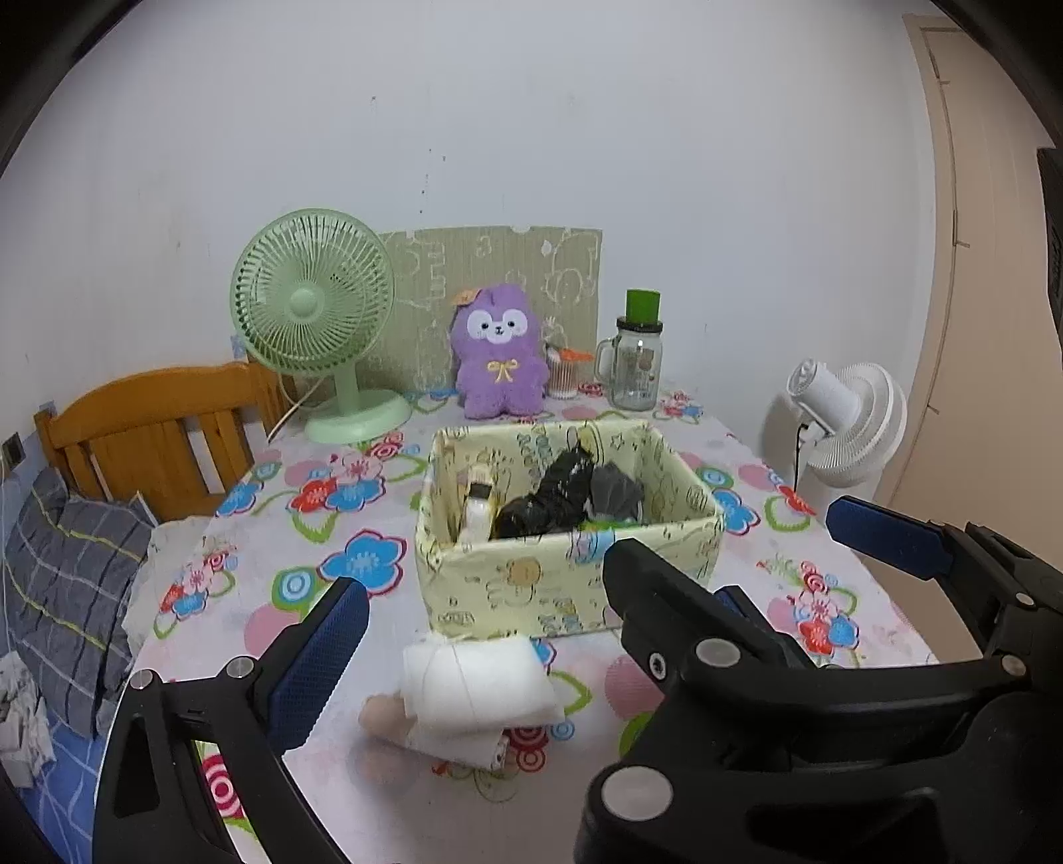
farther item, the purple plush toy vs the green desk fan located at (311, 295) ... the purple plush toy
the purple plush toy span across ... 12.6 cm
measured depth of the green lid ... 55.5 cm
